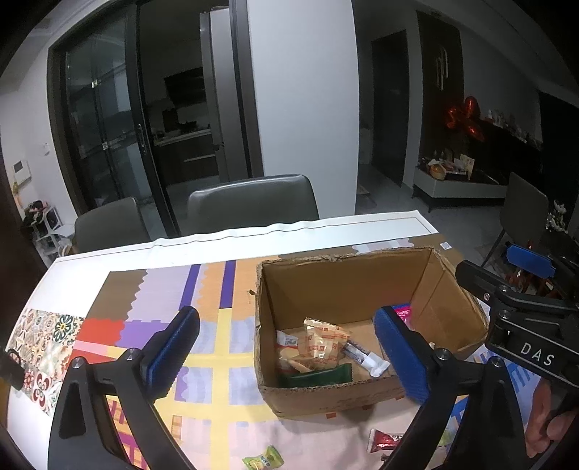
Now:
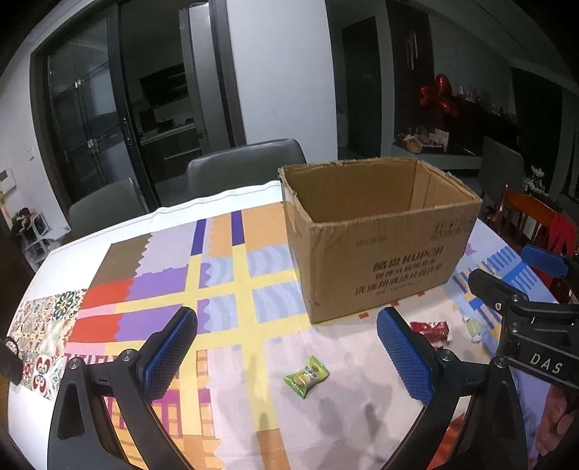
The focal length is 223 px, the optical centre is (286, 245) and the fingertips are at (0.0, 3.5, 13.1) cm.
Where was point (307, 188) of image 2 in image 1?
[291, 281]
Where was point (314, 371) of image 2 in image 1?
[269, 460]
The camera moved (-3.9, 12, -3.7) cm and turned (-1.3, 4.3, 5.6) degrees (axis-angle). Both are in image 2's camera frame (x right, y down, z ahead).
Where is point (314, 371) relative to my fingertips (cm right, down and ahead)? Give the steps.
Match in image 1: (269, 460)
Lens distortion: too large to triangulate
Estimated depth ≈ 21.3 cm
Right of the camera ≈ 3.1 cm
Down from the camera ≈ 13.6 cm
From the fingertips = (right, down, depth) - fingertips = (3.1, 13.6, 21.3) - (0.0, 3.5, 13.1) = (3.1, 10.1, 8.2) cm
Between the fingers? no
